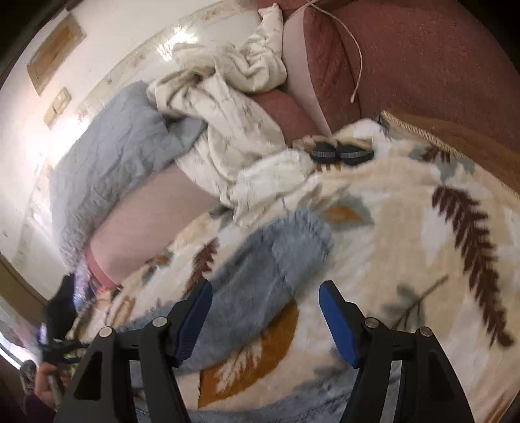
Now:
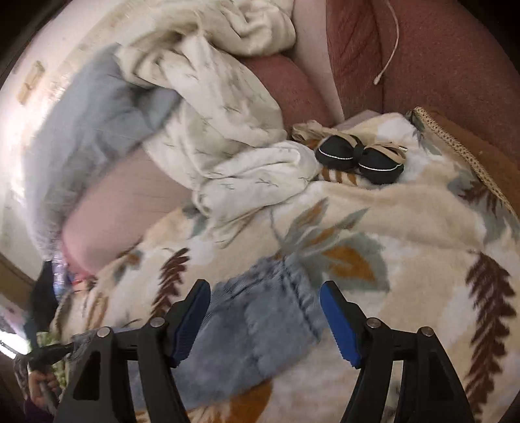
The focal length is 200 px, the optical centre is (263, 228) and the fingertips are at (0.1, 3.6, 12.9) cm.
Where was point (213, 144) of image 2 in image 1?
[234, 160]
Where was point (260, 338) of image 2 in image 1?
[285, 261]
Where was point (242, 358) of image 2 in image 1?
[271, 283]
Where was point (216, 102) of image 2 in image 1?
[236, 125]
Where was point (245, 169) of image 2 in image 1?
[261, 169]
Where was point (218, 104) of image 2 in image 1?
[238, 126]
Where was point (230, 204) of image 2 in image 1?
[252, 195]
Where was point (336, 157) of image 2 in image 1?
[324, 155]
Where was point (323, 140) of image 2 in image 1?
[315, 146]
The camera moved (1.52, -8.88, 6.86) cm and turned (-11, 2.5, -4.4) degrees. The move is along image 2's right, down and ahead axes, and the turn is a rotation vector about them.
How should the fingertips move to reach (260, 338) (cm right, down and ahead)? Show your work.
Same point in image 1: (285, 261)
Lens distortion: too large to triangulate
Depth ~ 13.8 cm
Right of the camera ~ -0.2 cm
Down from the camera ~ 8.4 cm
From the fingertips = (right, down, depth) - fingertips = (-0.2, 8.4, 13.8) - (0.1, 3.6, 12.9) = (-0.3, 4.8, 0.9) cm
Would closing now pinch that exact spot? no
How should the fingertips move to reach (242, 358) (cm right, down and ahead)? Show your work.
Same point in image 1: (271, 283)
Lens distortion: too large to triangulate
Depth ~ 13.7 cm
Right of the camera ~ -1.7 cm
Down from the camera ~ 10.5 cm
From the fingertips = (right, down, depth) - fingertips = (-1.7, 10.5, 13.7) - (0.1, 3.6, 12.9) = (-1.8, 6.9, 0.8) cm
Would closing now pinch that exact spot? no
